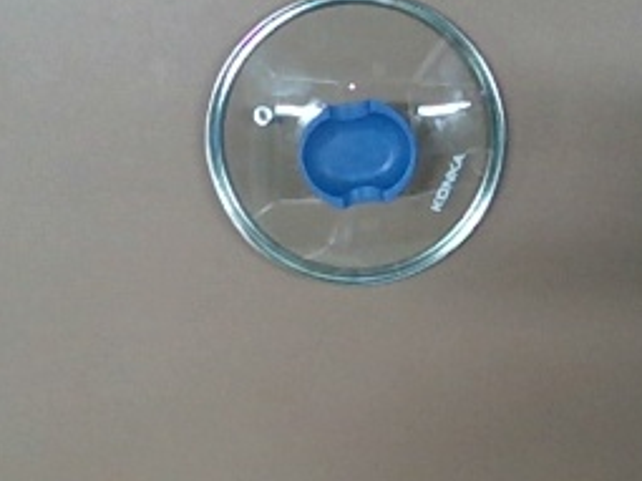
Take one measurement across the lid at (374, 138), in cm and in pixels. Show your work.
Real size ≈ 17.3 cm
Endpoints: (207, 138), (504, 138)
Size in the image = 504 - 207 = 297 px
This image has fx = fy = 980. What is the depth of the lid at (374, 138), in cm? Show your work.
Depth = focal length * real size / size in the image = 980 * 17.3 / 297 = 57.1 cm
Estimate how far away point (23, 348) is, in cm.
60.0
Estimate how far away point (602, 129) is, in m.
0.572
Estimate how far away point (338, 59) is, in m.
0.563
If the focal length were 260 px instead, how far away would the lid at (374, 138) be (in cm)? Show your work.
Depth = focal length * real size / size in the image = 260 * 17.3 / 297 = 15.1 cm
